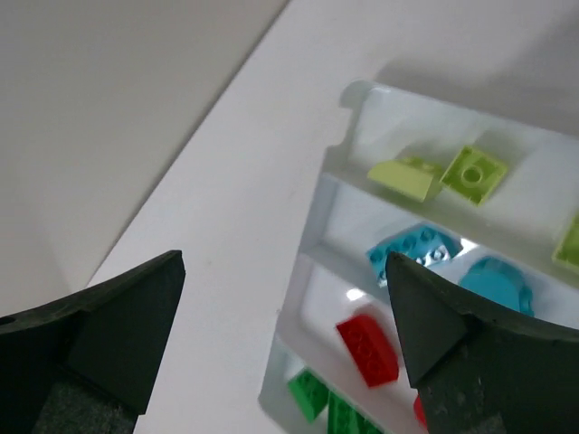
Query: What's the distance between the gripper's fingertips and the lime brick at (475, 172) (centimeters)? Return JSON.
Result: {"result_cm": 15.0}
Query: Euclidean distance, fingertips → the tray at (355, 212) (centimeters)? Return JSON.
Result: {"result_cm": 16.9}
Query: Is the cyan lego at (493, 279) less than 10 cm from where the fingers end? Return JSON.
Result: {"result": false}
